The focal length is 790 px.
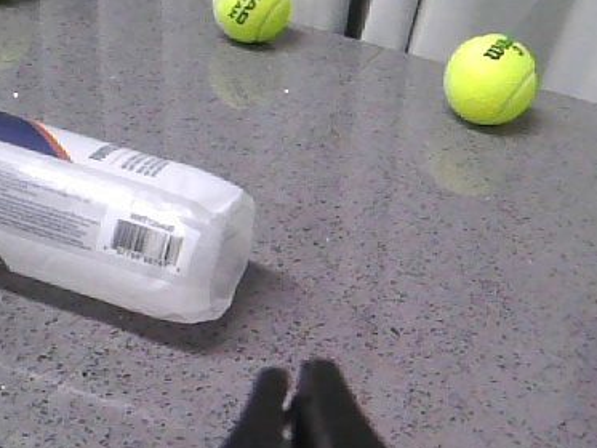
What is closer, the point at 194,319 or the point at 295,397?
the point at 295,397

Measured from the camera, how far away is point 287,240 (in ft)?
1.482

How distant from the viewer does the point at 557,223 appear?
0.502m

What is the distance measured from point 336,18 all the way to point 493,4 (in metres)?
0.141

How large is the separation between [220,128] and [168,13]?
0.683 feet

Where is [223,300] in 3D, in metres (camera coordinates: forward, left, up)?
(0.372, 0.035, -0.036)

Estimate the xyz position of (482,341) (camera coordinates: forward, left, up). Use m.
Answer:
(0.402, -0.093, -0.060)

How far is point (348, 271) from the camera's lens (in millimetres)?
435

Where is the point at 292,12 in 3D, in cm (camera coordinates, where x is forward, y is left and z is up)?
(72.3, 0.6, 19.5)

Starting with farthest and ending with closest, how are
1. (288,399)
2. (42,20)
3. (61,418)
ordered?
(42,20)
(61,418)
(288,399)

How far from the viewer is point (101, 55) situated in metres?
0.618

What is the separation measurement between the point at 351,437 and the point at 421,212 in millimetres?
411

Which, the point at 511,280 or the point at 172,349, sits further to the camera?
the point at 511,280

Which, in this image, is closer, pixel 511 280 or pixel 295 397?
pixel 295 397

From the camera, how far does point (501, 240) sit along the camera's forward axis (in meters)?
0.477

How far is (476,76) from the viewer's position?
564mm

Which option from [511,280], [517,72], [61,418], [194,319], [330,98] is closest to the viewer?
[61,418]

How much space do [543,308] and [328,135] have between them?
0.203 m

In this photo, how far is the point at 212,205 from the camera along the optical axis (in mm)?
352

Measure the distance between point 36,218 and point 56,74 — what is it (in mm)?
261

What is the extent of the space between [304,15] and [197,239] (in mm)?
425

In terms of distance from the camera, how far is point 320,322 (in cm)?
39.9

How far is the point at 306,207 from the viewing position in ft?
1.579
